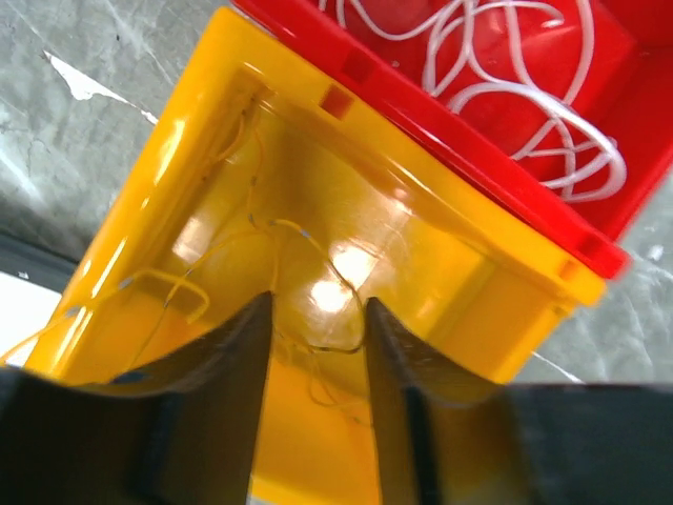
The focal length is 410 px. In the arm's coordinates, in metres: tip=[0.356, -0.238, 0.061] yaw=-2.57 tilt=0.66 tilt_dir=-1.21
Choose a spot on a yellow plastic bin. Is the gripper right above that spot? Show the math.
Yellow plastic bin: pixel (269, 181)
Where the gripper would land: (307, 269)
Gap right in the picture: about -0.017 m
Gap up in the picture: about 0.041 m
Picture right, in the arm's axes = (cos(yaw), sin(yaw)) = (cos(-2.57), sin(-2.57)) = (-0.841, -0.541)
Picture up, in the arm's axes = (-sin(yaw), cos(yaw)) = (0.541, -0.841)
Move = gap right * picture right + gap up * picture up = -0.017 * (-0.841, -0.541) + 0.041 * (0.541, -0.841) = (0.036, -0.025) m
New position = tip + move = (0.356, -0.238) + (0.036, -0.025) = (0.392, -0.263) m
Length of the move = sqrt(0.036^2 + (-0.025)^2) = 0.044 m
Lined up (within 0.02 m)? 0.044 >= 0.02, so no
